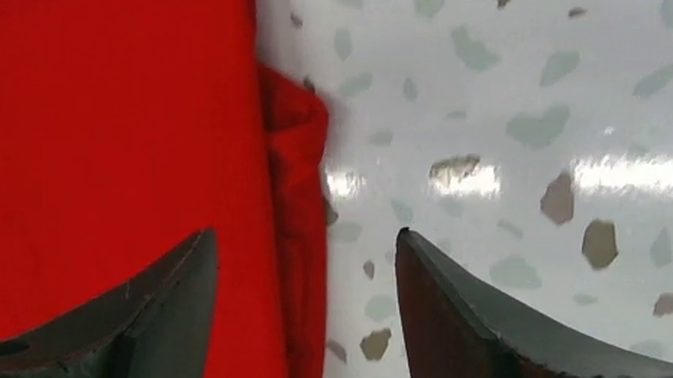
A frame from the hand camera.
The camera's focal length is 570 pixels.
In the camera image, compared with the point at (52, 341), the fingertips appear higher.
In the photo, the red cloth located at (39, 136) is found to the left of the gripper.
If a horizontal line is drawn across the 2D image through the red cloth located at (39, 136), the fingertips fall below it.
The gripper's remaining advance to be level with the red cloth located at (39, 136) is 0.104 metres.
